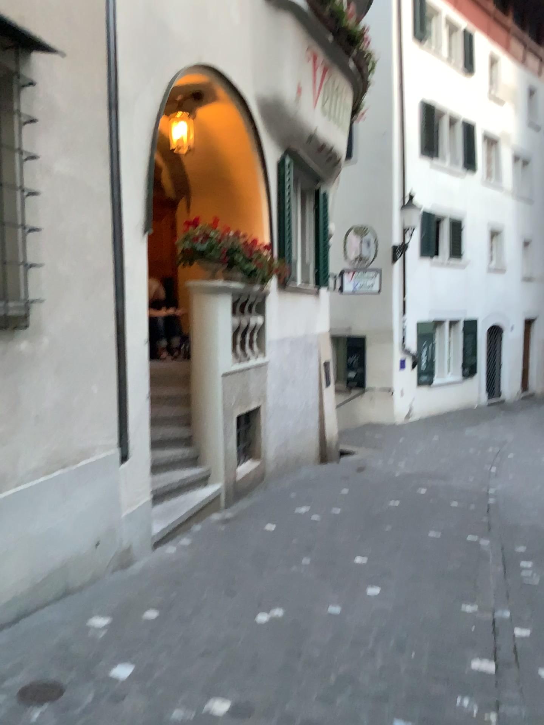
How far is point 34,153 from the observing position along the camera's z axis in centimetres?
328

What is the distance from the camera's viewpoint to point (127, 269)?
4.19 meters

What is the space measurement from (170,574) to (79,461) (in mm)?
1029

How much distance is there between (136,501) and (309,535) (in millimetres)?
1443

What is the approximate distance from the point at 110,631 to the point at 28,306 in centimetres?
176

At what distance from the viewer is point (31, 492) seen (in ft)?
10.7

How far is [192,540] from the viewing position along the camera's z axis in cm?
478

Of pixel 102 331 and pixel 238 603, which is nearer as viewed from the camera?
pixel 238 603

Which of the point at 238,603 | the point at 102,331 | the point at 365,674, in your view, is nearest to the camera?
the point at 365,674

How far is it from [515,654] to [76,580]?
2.53 metres

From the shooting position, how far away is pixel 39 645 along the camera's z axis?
2932 millimetres

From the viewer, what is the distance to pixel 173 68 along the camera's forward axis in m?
4.68

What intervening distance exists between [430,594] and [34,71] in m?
3.95

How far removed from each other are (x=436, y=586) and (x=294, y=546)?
3.62ft

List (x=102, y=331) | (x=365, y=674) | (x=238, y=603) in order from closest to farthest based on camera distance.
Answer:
(x=365, y=674) → (x=238, y=603) → (x=102, y=331)

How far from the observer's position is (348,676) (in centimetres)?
280

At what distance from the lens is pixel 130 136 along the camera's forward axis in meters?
4.25

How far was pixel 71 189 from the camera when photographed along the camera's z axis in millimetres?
3582

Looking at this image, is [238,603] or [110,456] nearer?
[238,603]

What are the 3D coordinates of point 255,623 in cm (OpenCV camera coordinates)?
(-9, 150, 338)

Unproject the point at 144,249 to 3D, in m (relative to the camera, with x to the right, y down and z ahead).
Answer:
(-0.94, -0.78, 4.48)

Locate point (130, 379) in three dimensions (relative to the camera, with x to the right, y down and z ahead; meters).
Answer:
(-0.99, 0.18, 4.27)

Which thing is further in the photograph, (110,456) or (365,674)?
(110,456)
